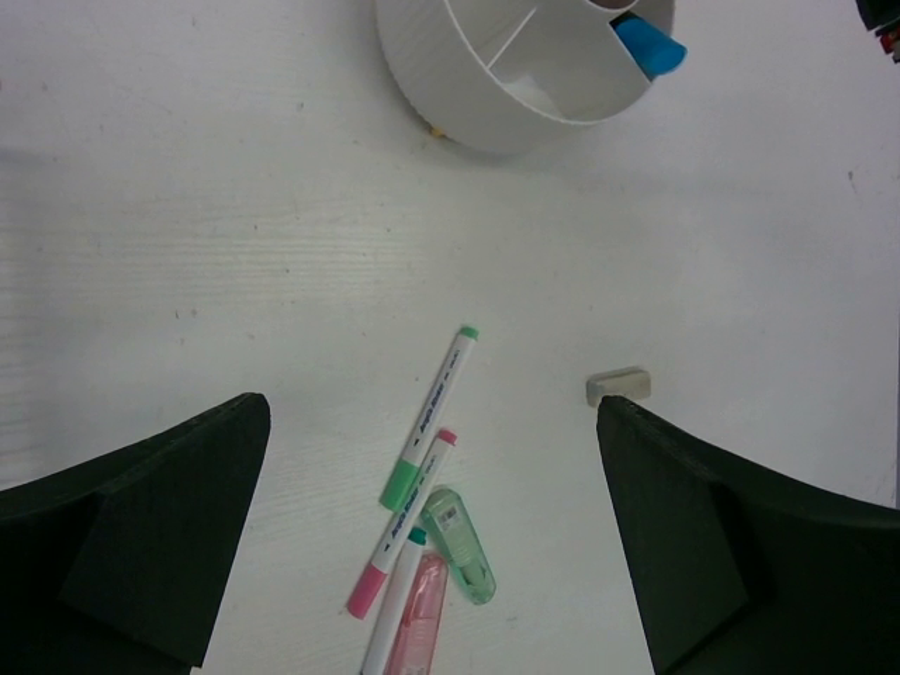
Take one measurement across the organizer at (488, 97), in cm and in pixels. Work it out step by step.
Real span ≈ 13.3 cm
Edges: (394, 76), (646, 76)
Span in pixels = 646 - 394 = 252 px
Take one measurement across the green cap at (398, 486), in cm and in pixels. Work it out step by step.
Real span ≈ 3.0 cm
Edges: (388, 509), (410, 463)
Span in pixels = sqrt((410 - 388)^2 + (509 - 463)^2) = 51 px
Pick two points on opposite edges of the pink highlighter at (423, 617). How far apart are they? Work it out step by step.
Real span ≈ 2.5 cm
Edges: (403, 611), (440, 622)
Span in pixels = sqrt((440 - 403)^2 + (622 - 611)^2) = 39 px
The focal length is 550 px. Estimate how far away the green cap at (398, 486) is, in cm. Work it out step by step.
Depth = focal length * real span / span in pixels = 550 * 3.0 / 51 = 32.4 cm
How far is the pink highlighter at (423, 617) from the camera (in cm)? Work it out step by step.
Depth = focal length * real span / span in pixels = 550 * 2.5 / 39 = 35.3 cm
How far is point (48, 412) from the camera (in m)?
0.253
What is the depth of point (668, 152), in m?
0.428
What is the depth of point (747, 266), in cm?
48.2
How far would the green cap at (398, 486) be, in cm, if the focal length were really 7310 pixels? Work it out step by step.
Depth = focal length * real span / span in pixels = 7310 * 3.0 / 51 = 430.0 cm
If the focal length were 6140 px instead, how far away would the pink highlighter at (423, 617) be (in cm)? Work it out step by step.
Depth = focal length * real span / span in pixels = 6140 * 2.5 / 39 = 393.6 cm
